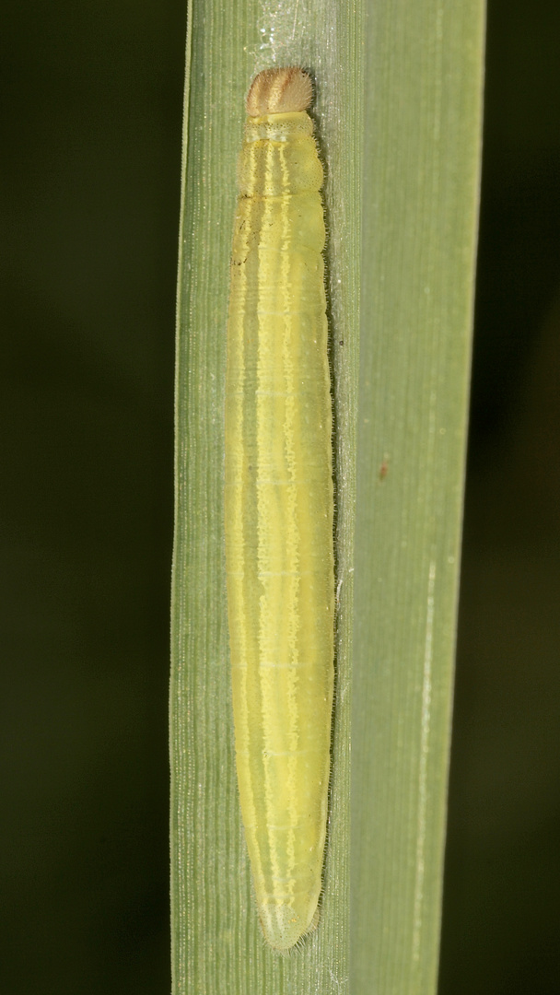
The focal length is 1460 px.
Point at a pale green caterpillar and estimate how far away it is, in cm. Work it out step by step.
Location: (278, 505)
Edges: (278, 69), (285, 946)
Size in the image = sqrt((285 - 278)^2 + (946 - 69)^2) = 877 px
Actual size: about 2.5 cm
Depth = focal length * actual size / size in the image = 1460 * 2.5 / 877 = 4.2 cm
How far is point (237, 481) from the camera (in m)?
0.042
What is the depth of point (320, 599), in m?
0.042
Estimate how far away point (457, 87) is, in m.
0.031
